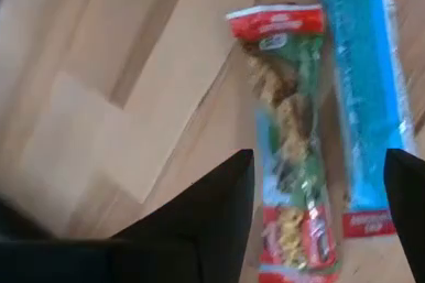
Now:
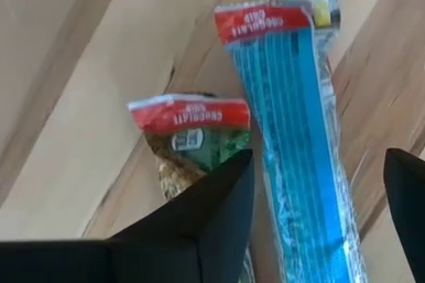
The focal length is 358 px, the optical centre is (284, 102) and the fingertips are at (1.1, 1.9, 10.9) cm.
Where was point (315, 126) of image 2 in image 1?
[378, 27]
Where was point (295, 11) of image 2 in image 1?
out of view
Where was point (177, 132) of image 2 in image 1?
[265, 38]
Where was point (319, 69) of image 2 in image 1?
out of view
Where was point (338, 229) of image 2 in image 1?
[396, 113]
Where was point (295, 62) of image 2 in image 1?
out of view
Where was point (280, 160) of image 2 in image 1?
[348, 54]
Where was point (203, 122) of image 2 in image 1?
[285, 30]
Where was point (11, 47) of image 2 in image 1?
out of view
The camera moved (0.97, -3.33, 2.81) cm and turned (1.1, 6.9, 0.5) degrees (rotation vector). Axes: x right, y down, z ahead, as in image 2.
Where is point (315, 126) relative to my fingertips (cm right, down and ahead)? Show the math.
Match in image 1: (378, 27)
Lens distortion: small
With the camera's turn undone = (378, 27) rotated by (-1.1, -6.9, -0.5) degrees = (332, 35)
Disparity in y = 35 − 126 = -91 px
Pixels from centre = 35 − 102 = -67 px
Depth = (focal length × move down − pixels from centre × move ahead) ÷ disparity = (358 × (-3.33) − (-67) × 2.81) ÷ (-91) = (-1192.14 − (-188.27)) ÷ (-91) = -1003.87 ÷ (-91) = 11.0 cm
Right of the camera = (x − centre x) × depth ÷ focal length = (315 − 284) × 11.0 ÷ 358 = 1.0 cm
Down from the camera = (y − centre y) × depth ÷ focal length = (126 − 102) × 11.0 ÷ 358 = 0.7 cm
From the fingertips = (right, down, depth) − fingertips = (1.0, 0.7, 11.0) − (1.1, 1.9, 10.9) = (-0.1, -1.2, 0.1) cm
Is that point where the fingertips would close? maybe
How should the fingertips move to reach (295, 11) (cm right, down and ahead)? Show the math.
Match in image 1: out of view, so can't triangulate
Estimated depth ≈ 11.3 cm
Right of the camera = (x − centre x) × depth ÷ focal length = (295 − 284) × 11.3 ÷ 358 = 0.3 cm
Down from the camera = (y − centre y) × depth ÷ focal length = (11 − 102) × 11.3 ÷ 358 = -2.9 cm
From the fingertips = (right, down, depth) − fingertips = (0.3, -2.9, 11.3) − (1.1, 1.9, 10.9) = (-0.8, -4.8, 0.4) cm
Is that point where the fingertips would close? no
